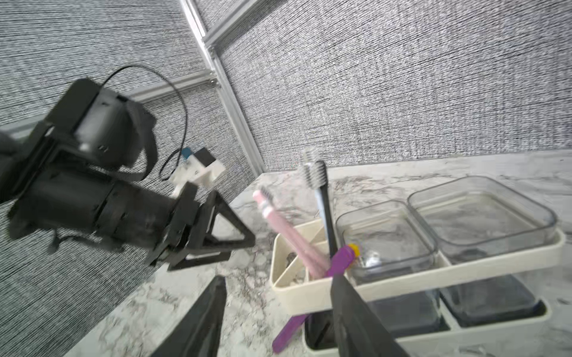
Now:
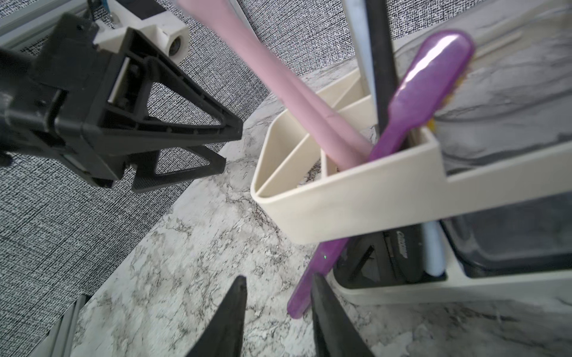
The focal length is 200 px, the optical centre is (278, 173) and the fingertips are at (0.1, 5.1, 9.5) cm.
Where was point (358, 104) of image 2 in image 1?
[322, 244]
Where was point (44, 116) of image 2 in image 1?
[179, 239]
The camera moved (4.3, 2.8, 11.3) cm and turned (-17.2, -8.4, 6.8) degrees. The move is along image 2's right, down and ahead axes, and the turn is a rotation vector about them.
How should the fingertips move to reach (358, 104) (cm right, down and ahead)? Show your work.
Same point in image 1: (322, 244)
Lens distortion: small, but non-square pixels can throw off triangulation
Depth by eye ≈ 9.7 cm
Right of the camera ≈ 3.9 cm
Down from the camera ≈ -3.1 cm
From the fingertips = (right, down, depth) − fingertips = (3.9, -3.1, 9.7) − (0.1, 5.1, 9.5) = (3.8, -8.2, 0.2) cm
Would the fingertips close on that exact spot? no
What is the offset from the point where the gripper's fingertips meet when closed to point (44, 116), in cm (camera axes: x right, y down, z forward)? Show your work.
Same point in image 1: (179, 239)
Lens distortion: small
Without the rotation = (179, 239) rotated by (17.2, 8.4, -6.8) degrees = (222, 183)
Shift in x = 222 − 44 = 178 px
Pixels from centre = 222 − 278 = -56 px
Depth = (focal length × move right − pixels from centre × move ahead) / shift = (200 × 4.3 − (-56) × 11.3) / 178 = (860 − (-632.8)) / 178 = 1492.8 / 178 = 8.4 cm
Right of the camera ≈ -9.8 cm
Down from the camera ≈ -2.2 cm
From the fingertips = (right, down, depth) − fingertips = (-9.8, -2.2, 8.4) − (0.1, 5.1, 9.5) = (-9.9, -7.3, -1.1) cm
Would the fingertips close on that exact spot? no
